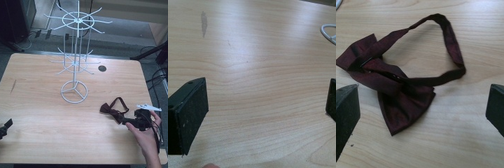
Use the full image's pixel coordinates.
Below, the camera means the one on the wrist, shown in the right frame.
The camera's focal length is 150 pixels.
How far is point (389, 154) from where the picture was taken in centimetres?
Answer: 14.0 centimetres.
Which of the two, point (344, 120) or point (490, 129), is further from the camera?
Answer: Point (490, 129).
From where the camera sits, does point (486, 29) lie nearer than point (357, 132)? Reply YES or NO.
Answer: NO.
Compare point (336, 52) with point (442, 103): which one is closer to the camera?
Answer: Point (442, 103).
